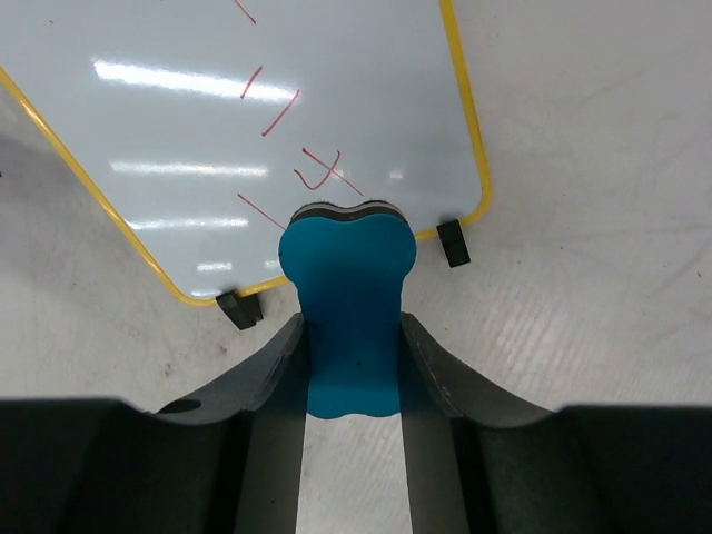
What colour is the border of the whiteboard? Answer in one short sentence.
The border of the whiteboard is yellow.

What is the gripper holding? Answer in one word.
Eraser

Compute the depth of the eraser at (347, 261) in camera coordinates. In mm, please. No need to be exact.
about 130 mm

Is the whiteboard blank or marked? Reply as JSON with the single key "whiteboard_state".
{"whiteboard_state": "marked"}

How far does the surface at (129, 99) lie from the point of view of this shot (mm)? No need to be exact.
about 220 mm

